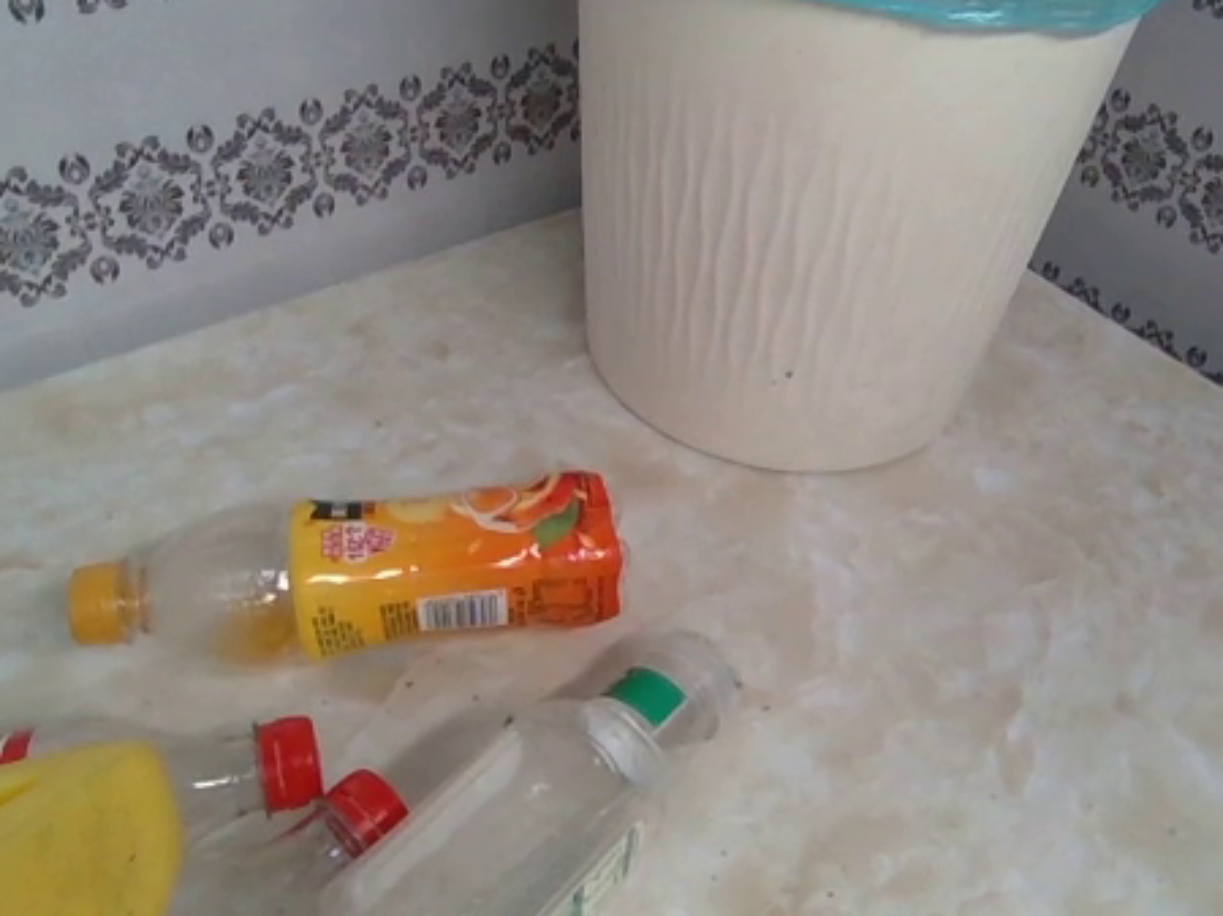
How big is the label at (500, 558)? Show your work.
True size ≈ 12.3 cm
Opposite edges: (291, 583), (620, 544)
Size in pixels = √((620 - 291)² + (583 - 544)²) = 331 px
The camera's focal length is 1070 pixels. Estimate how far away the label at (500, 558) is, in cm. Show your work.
Distance from the camera = focal length × true size / size in pixels = 1070 × 12.3 / 331 = 39.8 cm
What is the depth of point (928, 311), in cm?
47.1
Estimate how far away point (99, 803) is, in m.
0.083
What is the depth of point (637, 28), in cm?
41.5
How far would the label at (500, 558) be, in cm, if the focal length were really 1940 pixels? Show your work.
Distance from the camera = focal length × true size / size in pixels = 1940 × 12.3 / 331 = 72.1 cm
